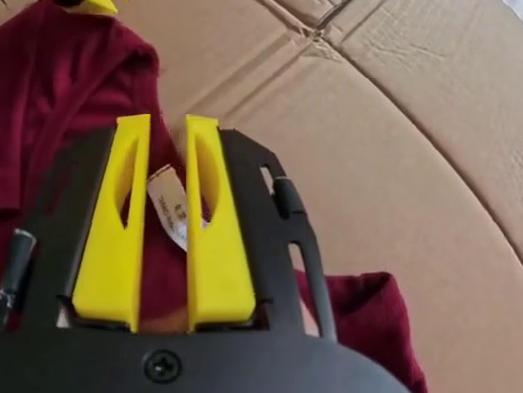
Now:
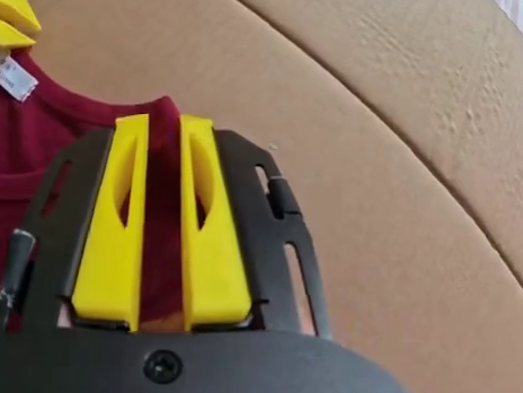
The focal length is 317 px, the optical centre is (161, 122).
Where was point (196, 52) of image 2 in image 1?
[393, 202]
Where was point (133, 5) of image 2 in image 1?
[323, 133]
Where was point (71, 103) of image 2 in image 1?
hidden
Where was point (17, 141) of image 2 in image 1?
hidden
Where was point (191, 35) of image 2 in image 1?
[386, 180]
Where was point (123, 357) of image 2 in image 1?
on the gripper
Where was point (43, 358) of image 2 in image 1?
on the gripper
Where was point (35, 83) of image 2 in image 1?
hidden
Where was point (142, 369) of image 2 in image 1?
on the gripper
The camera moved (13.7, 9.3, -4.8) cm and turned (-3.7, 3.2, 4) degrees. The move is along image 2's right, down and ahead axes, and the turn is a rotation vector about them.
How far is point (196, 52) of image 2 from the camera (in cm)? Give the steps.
Match in image 1: (393, 202)
Lens distortion: too large to triangulate
Estimated depth ~ 25.8 cm
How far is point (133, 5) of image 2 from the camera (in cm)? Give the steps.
Match in image 1: (323, 133)
Lens distortion: too large to triangulate
Estimated depth ~ 27.9 cm
